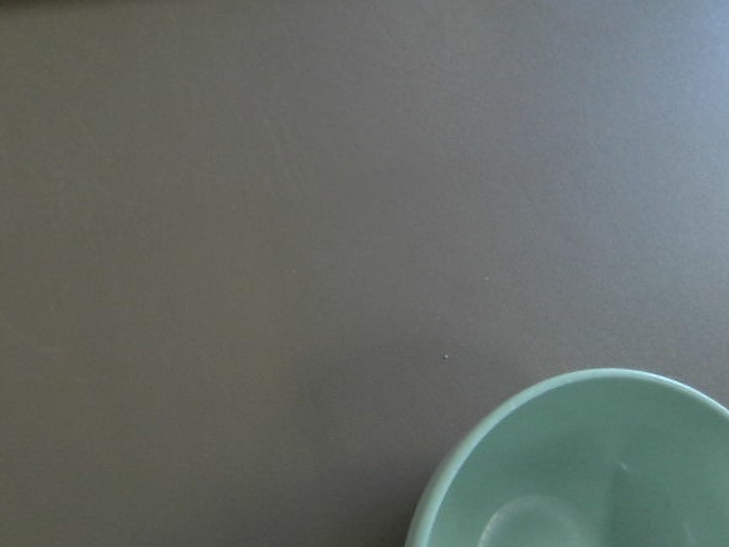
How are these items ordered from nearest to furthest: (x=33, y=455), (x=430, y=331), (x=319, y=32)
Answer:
(x=33, y=455)
(x=430, y=331)
(x=319, y=32)

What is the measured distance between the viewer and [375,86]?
244mm

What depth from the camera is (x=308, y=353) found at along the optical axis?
0.210 metres

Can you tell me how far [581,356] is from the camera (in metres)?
0.234

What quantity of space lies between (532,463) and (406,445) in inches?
1.72

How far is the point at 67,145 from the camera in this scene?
21.0 centimetres

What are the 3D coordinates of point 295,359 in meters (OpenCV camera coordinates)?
(-0.025, 0.031, 0.209)

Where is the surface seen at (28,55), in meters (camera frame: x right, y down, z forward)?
(-0.124, -0.080, 0.215)

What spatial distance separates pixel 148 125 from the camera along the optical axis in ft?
0.718

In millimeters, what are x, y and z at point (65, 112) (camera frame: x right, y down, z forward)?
(-109, -59, 213)

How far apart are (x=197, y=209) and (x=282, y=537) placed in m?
0.119

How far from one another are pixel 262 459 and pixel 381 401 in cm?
4.7

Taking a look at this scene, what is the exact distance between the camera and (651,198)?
26.1 centimetres

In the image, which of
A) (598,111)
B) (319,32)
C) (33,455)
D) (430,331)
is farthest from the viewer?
(598,111)

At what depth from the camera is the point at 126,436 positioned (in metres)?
0.190

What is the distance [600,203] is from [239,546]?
198 millimetres

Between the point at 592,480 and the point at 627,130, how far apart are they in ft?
0.513

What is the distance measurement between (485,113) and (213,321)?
0.471 ft

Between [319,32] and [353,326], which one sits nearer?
[353,326]

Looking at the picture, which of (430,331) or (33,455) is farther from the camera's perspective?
(430,331)

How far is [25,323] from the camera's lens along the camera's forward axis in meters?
0.192

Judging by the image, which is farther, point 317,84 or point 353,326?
point 317,84

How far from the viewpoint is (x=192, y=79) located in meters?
0.227
